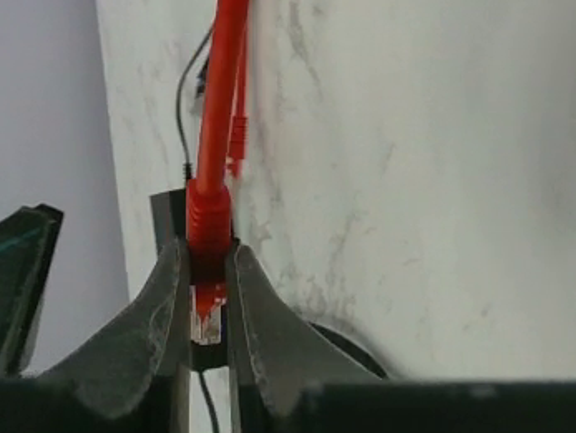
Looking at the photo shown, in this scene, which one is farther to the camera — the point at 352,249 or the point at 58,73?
the point at 58,73

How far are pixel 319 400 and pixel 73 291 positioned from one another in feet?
2.595

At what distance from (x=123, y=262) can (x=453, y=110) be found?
663mm

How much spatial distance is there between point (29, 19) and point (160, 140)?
0.351m

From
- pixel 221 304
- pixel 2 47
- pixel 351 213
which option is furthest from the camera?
pixel 2 47

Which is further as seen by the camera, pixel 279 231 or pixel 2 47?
pixel 2 47

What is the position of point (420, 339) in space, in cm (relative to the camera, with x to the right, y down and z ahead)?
(4.4, 4.1, 22.6)

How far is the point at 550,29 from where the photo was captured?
15.8cm

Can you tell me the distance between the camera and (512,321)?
0.186m

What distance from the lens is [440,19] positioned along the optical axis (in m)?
0.192

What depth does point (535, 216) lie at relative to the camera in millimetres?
172

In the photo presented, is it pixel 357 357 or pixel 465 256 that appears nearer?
pixel 465 256

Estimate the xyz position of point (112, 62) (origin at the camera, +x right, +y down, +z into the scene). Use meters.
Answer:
(-0.191, -0.168, 0.681)

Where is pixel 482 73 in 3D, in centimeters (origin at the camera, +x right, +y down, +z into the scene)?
(5.3, -3.9, 18.1)

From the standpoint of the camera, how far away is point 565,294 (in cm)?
16.7

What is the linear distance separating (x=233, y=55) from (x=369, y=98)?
0.406 feet

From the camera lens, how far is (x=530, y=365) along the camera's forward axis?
182mm

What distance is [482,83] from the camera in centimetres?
18.2

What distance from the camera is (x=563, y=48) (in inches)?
6.12

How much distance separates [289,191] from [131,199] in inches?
15.79

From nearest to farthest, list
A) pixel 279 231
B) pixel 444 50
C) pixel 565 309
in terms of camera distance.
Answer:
pixel 565 309 → pixel 444 50 → pixel 279 231

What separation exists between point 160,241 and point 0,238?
0.161m

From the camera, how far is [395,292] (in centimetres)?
23.6
